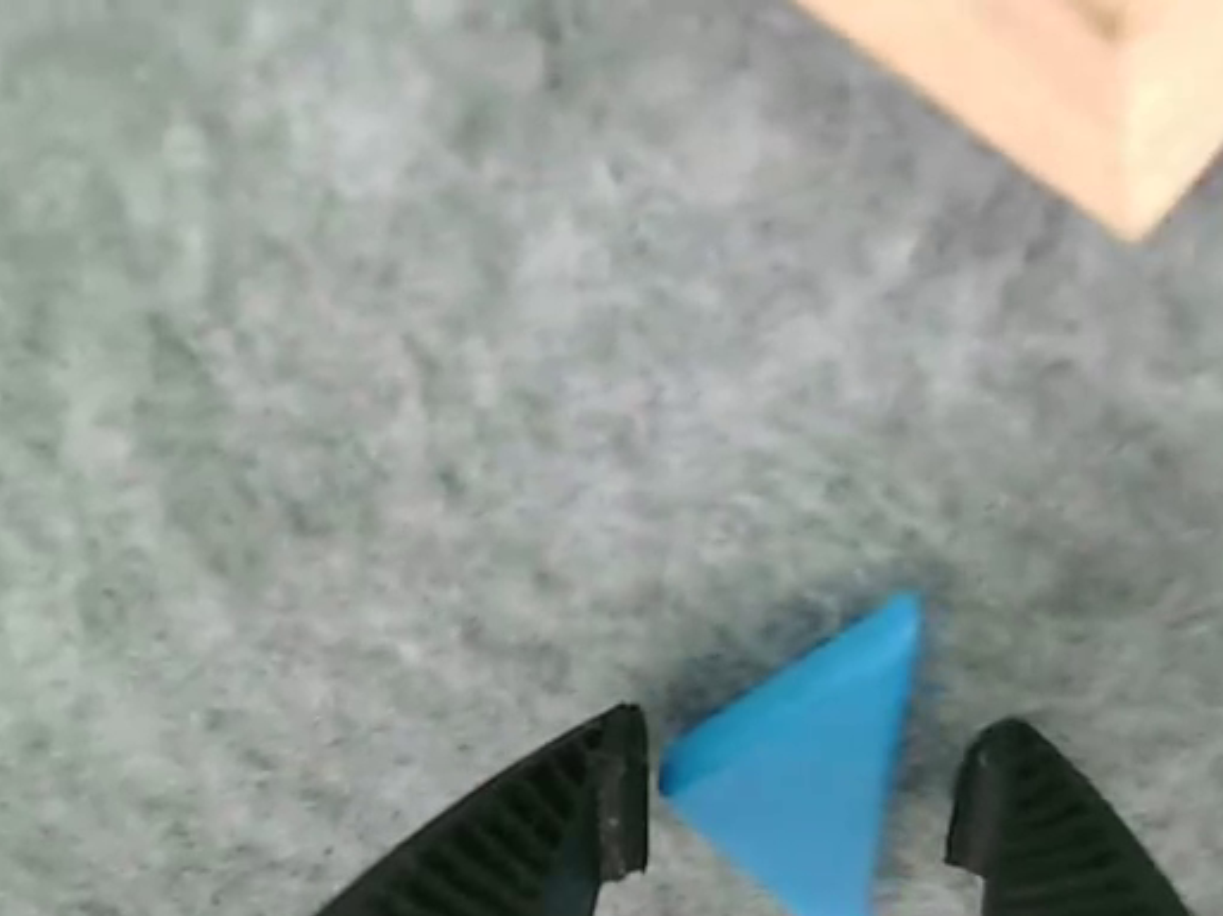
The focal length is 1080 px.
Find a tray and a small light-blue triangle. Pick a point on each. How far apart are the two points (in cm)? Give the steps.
Tray: pixel (1079, 72), depth: about 8.3 cm
Small light-blue triangle: pixel (798, 798), depth: about 12.2 cm
Gap in the image plane: about 6.6 cm
Depth gap = 12.2 - 8.3 = 3.9 cm
Distance = sqrt(gap in the image plane^2 + depth gap^2) = sqrt(6.6^2 + 3.9^2) = 7.7 cm
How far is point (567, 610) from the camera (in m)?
0.120
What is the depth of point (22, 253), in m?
0.105
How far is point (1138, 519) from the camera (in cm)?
10.9
